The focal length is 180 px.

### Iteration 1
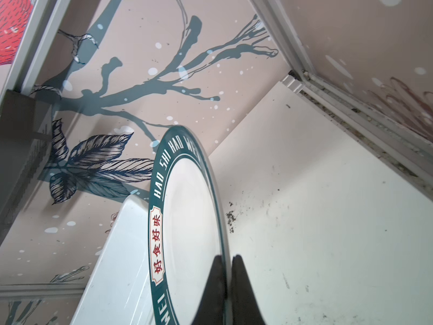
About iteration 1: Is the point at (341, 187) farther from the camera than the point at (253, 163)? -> Nope

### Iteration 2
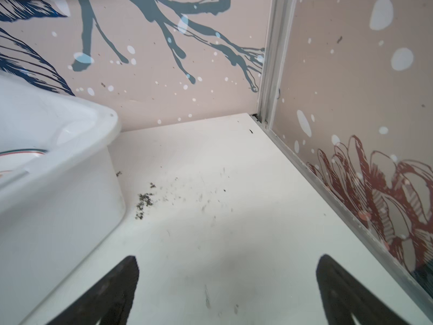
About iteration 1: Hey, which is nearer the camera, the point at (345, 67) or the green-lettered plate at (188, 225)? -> The green-lettered plate at (188, 225)
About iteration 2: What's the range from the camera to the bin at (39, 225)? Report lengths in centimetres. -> 16 cm
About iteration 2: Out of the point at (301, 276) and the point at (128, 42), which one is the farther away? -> The point at (128, 42)
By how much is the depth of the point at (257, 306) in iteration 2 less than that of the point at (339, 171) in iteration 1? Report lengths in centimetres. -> 9 cm
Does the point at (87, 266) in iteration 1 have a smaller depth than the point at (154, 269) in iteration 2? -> Nope
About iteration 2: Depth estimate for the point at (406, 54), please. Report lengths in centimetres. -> 20 cm
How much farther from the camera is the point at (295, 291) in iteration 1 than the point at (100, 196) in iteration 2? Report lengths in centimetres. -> 6 cm
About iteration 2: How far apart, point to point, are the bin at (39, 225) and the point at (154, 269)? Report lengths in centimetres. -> 12 cm
